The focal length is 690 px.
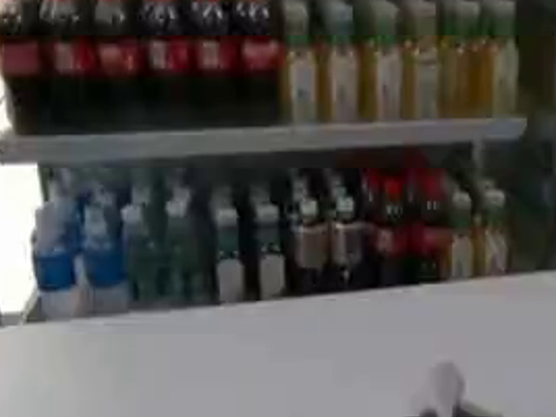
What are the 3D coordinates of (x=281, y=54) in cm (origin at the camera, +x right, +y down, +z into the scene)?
(1.1, -25.3, 117.4)

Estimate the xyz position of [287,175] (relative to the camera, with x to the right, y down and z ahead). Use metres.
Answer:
(0.024, -0.066, 1.417)

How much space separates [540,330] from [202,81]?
865mm

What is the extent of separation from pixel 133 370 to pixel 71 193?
3.399 feet

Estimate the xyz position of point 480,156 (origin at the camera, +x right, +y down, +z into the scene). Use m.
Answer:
(0.431, -0.112, 1.424)

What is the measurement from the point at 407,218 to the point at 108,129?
1.740 ft

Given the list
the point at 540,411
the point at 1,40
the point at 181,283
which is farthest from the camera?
the point at 181,283

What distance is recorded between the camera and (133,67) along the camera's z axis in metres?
1.15

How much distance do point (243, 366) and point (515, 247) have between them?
104.0 cm

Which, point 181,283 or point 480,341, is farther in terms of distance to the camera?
point 181,283

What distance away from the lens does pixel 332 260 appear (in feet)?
4.18

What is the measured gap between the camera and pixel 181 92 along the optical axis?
3.850ft

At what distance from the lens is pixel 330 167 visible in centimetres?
142.3

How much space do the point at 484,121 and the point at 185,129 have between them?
1.687ft

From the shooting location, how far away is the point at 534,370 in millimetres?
362

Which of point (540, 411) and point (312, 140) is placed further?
point (312, 140)

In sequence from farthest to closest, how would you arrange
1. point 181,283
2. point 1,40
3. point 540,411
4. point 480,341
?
point 181,283 → point 1,40 → point 480,341 → point 540,411

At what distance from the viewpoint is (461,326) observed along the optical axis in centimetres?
41.3

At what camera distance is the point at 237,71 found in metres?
1.17

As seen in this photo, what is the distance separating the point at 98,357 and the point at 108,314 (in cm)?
87.4

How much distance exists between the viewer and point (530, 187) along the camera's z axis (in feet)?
4.08

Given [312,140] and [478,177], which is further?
[478,177]

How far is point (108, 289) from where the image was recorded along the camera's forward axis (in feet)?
4.08
